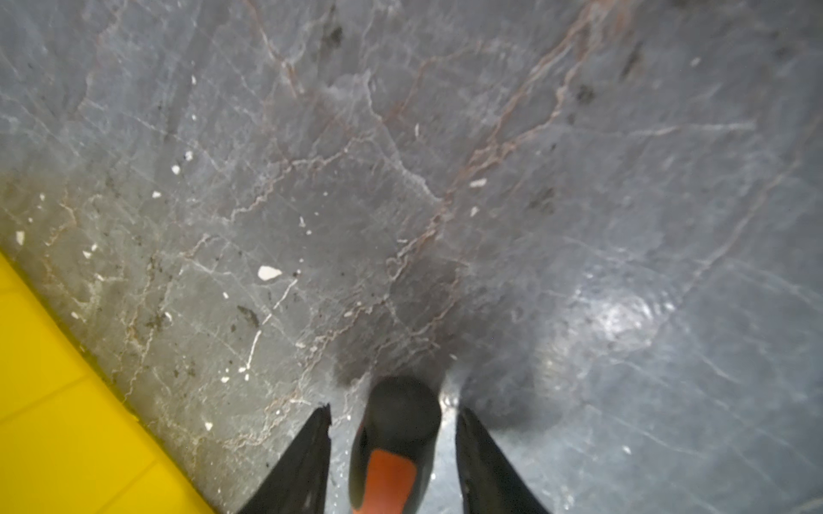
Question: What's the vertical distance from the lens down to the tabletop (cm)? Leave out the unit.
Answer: 8.5

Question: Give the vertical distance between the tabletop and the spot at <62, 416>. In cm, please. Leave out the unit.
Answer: 2.0

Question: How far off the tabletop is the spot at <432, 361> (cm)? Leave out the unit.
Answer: 0.0

